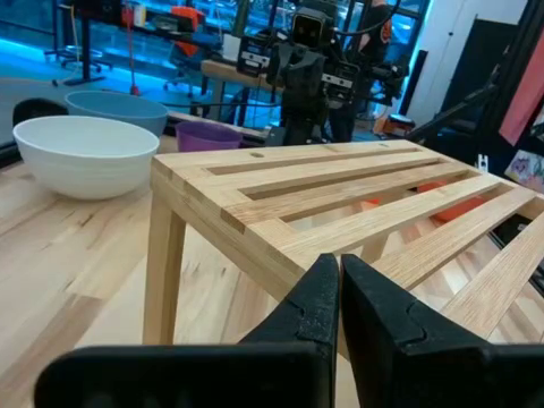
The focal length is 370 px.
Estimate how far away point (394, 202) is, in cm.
20.5
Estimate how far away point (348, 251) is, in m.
0.153
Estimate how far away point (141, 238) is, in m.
0.413
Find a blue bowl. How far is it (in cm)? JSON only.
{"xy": [118, 107], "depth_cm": 63.3}
